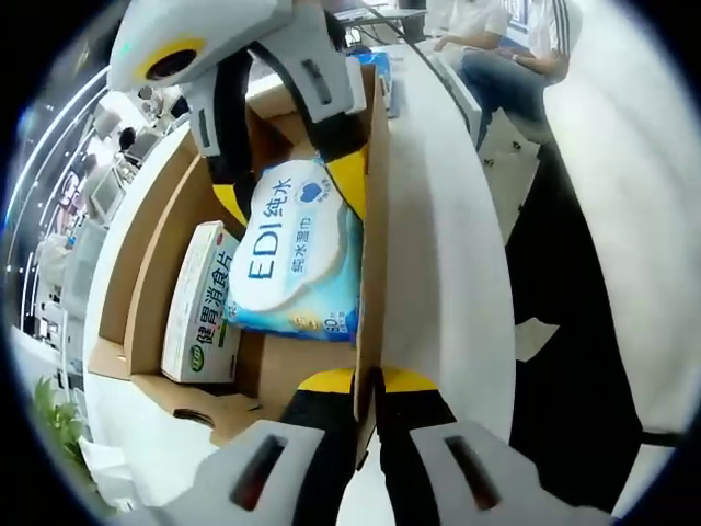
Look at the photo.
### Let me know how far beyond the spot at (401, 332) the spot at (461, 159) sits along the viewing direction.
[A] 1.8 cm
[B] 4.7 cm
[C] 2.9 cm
B

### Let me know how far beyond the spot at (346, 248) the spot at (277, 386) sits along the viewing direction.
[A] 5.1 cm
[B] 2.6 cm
B

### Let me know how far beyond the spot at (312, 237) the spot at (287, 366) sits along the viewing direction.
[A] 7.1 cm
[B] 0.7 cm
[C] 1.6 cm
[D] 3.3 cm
D

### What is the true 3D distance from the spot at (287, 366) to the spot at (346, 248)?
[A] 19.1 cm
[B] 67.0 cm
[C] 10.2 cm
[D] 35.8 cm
C

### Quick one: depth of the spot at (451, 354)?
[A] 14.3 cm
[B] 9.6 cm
A

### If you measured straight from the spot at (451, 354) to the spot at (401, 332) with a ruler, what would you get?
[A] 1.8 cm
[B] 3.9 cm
B

